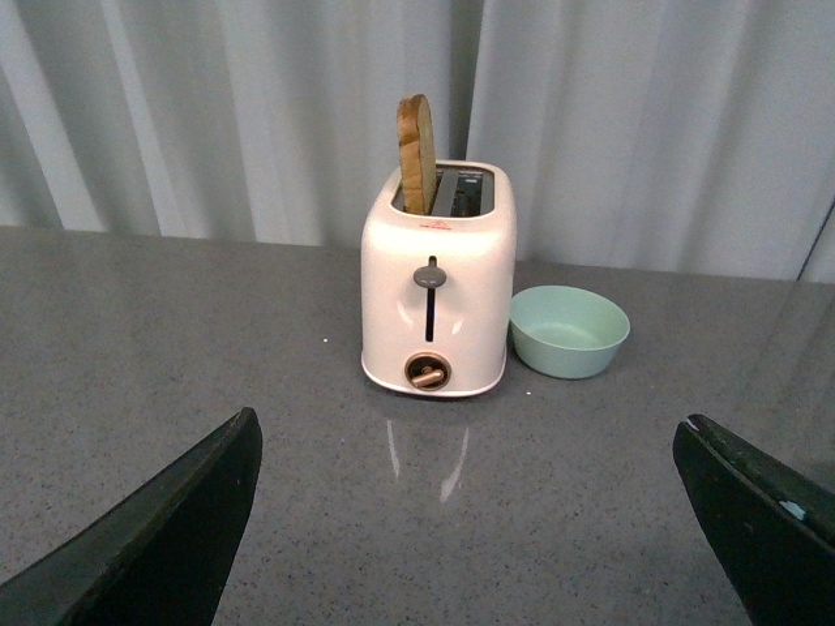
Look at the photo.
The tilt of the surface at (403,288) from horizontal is 90°.
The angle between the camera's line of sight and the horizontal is 30°.
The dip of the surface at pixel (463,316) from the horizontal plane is 90°.
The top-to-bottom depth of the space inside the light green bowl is 0.043 metres.
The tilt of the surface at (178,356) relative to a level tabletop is 0°.
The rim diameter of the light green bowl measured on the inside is 0.122 metres.
